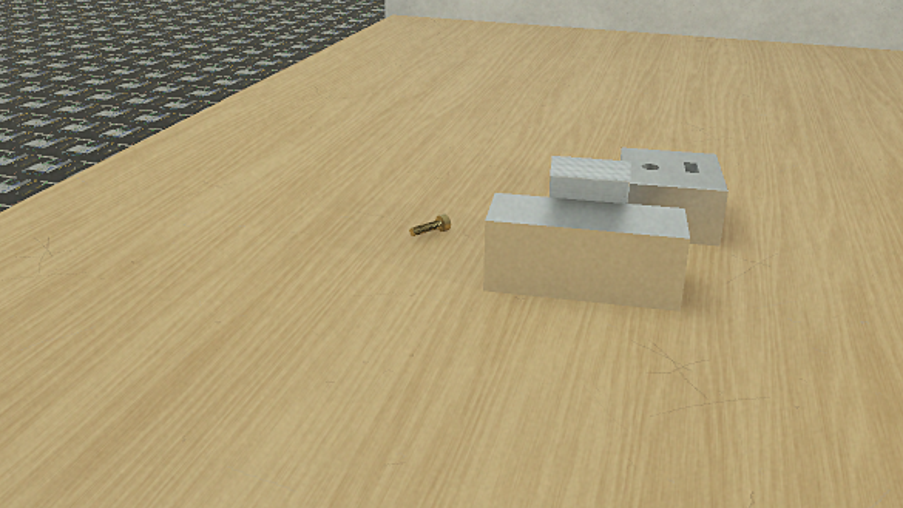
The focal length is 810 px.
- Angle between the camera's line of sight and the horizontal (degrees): 28°
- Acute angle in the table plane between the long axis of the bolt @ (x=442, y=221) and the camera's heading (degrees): 54°
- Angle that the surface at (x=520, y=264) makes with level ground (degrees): 90°
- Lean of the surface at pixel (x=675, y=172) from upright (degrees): 89°
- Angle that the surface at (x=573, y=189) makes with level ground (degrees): 59°
